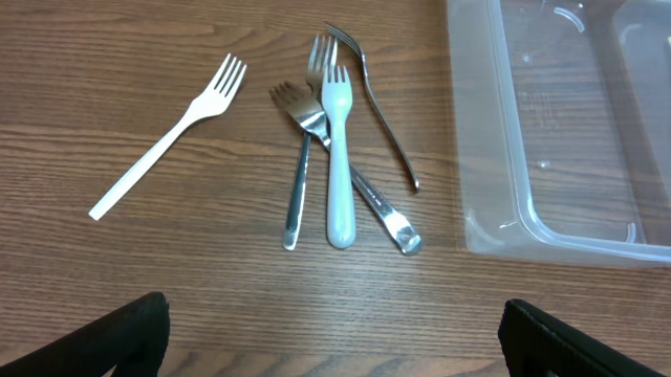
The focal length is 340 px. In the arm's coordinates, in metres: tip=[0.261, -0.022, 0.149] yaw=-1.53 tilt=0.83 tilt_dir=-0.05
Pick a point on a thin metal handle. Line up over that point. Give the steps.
Thin metal handle: pixel (295, 214)
Spot straight below the gripper: (311, 315)
Error right in the image ~ -0.016 m
Error up in the image ~ 0.075 m
Image right, in the arm's axes = (cos(yaw), sin(yaw)) = (cos(-1.53), sin(-1.53)) = (0.041, -0.999)
Image up, in the arm's axes = (-sin(yaw), cos(yaw)) = (0.999, 0.041)
Move = error right * image right + error up * image up = -0.016 * (0.041, -0.999) + 0.075 * (0.999, 0.041) = (0.074, 0.019) m
Target = tip + move = (0.261, -0.022) + (0.074, 0.019) = (0.335, -0.003) m
Distance to move = sqrt(0.074**2 + 0.019**2) = 0.076 m
Already lined up (within 0.02 m)? 0.076 >= 0.02, so no
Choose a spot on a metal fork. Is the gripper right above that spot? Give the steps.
Metal fork: pixel (337, 31)
Spot straight below the gripper: (311, 315)
Error right in the image ~ 0.015 m
Error up in the image ~ 0.261 m
Image right, in the arm's axes = (cos(yaw), sin(yaw)) = (cos(-1.53), sin(-1.53)) = (0.041, -0.999)
Image up, in the arm's axes = (-sin(yaw), cos(yaw)) = (0.999, 0.041)
Move = error right * image right + error up * image up = 0.015 * (0.041, -0.999) + 0.261 * (0.999, 0.041) = (0.261, -0.004) m
Target = tip + move = (0.261, -0.022) + (0.261, -0.004) = (0.522, -0.026) m
Distance to move = sqrt(0.261**2 + (-0.004)**2) = 0.261 m
Lined up (within 0.02 m)? 0.261 >= 0.02, so no
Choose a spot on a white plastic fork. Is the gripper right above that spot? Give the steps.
White plastic fork: pixel (337, 87)
Spot straight below the gripper: (311, 315)
Error right in the image ~ 0.013 m
Error up in the image ~ 0.180 m
Image right, in the arm's axes = (cos(yaw), sin(yaw)) = (cos(-1.53), sin(-1.53)) = (0.041, -0.999)
Image up, in the arm's axes = (-sin(yaw), cos(yaw)) = (0.999, 0.041)
Move = error right * image right + error up * image up = 0.013 * (0.041, -0.999) + 0.180 * (0.999, 0.041) = (0.180, -0.006) m
Target = tip + move = (0.261, -0.022) + (0.180, -0.006) = (0.441, -0.028) m
Distance to move = sqrt(0.180**2 + (-0.006)**2) = 0.180 m
Lined up (within 0.02 m)? 0.180 >= 0.02, so no
